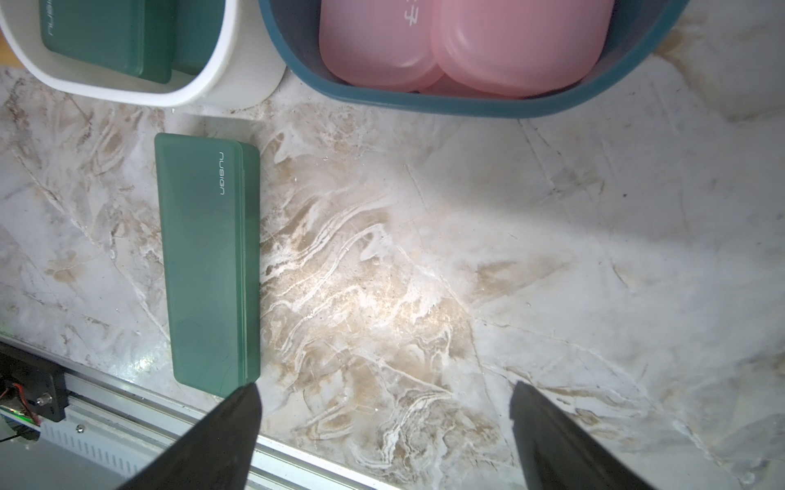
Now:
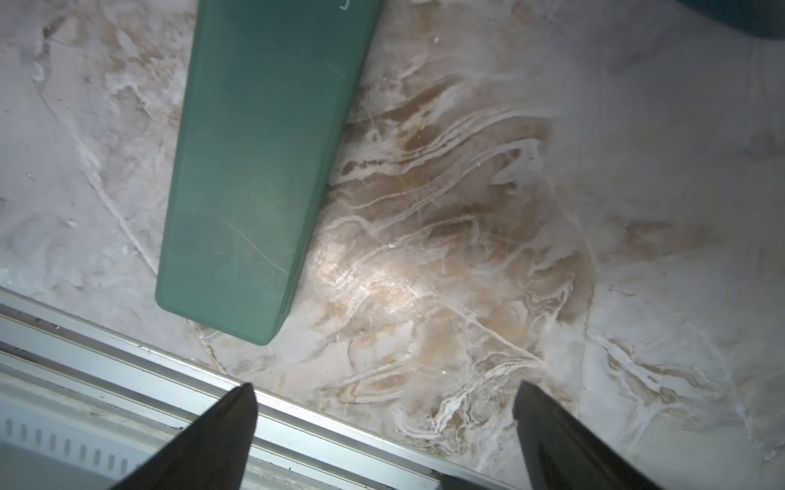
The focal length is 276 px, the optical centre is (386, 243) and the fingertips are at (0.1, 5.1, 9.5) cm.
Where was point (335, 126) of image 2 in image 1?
[240, 249]
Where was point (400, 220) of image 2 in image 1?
[310, 298]
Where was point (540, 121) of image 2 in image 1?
[378, 211]
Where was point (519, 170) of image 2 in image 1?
[377, 247]
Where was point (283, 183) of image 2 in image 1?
[222, 291]
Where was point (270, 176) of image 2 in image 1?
[216, 288]
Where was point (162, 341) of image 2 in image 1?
[194, 402]
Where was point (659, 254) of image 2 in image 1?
[516, 287]
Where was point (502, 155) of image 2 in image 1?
[361, 239]
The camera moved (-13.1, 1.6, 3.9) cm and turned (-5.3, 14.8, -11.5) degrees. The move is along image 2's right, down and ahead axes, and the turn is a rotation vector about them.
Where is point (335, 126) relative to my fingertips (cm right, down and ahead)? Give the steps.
In image 1: (240, 249)
Lens distortion: small
Without the rotation = (240, 249) rotated by (5.3, -14.8, 11.5) degrees = (135, 178)
Parallax in x = 135 − 335 = -200 px
Pixels from centre = 135 − 386 = -251 px
Depth = (focal length × move right − pixels from centre × move ahead) ÷ parallax = (276 × (-13.1) − (-251) × 3.9) ÷ (-200) = (-3615.6 − (-978.9)) ÷ (-200) = -2636.7 ÷ (-200) = 13.2 cm
Right of the camera ≈ -2.5 cm
Down from the camera ≈ -5.2 cm
Offset = (right, down, depth) − fingertips = (-2.5, -5.2, 13.2) − (0.1, 5.1, 9.5) = (-2.6, -10.3, 3.7) cm
Is that point where the fingertips would close? no
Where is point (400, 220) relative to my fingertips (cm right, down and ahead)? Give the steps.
In image 1: (310, 298)
Lens distortion: small
Without the rotation = (310, 298) rotated by (5.3, -14.8, 11.5) degrees = (219, 251)
Parallax in x = 219 − 400 = -181 px
Pixels from centre = 219 − 386 = -167 px
Depth = (focal length × move right − pixels from centre × move ahead) ÷ parallax = (276 × (-13.1) − (-167) × 3.9) ÷ (-181) = (-3615.6 − (-651.3)) ÷ (-181) = -2964.3 ÷ (-181) = 16.4 cm
Right of the camera = (x − centre x) × depth ÷ focal length = (400 − 386) × 16.4 ÷ 276 = 0.8 cm
Down from the camera = (y − centre y) × depth ÷ focal length = (220 − 243) × 16.4 ÷ 276 = -1.4 cm
Offset = (right, down, depth) − fingertips = (0.8, -1.4, 16.4) − (0.1, 5.1, 9.5) = (0.7, -6.5, 6.9) cm
Is that point where the fingertips would close? no
